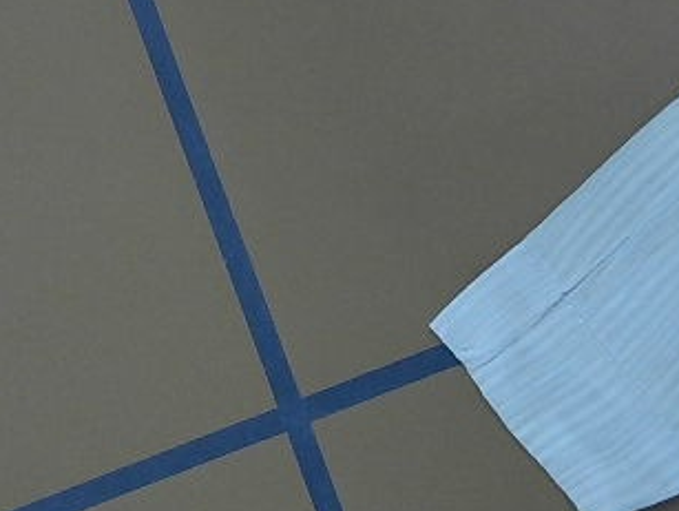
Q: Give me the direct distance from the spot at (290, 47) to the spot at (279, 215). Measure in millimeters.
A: 70 mm.
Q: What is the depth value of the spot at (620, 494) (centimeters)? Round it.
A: 38 cm.
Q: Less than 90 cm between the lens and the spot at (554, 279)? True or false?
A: True.
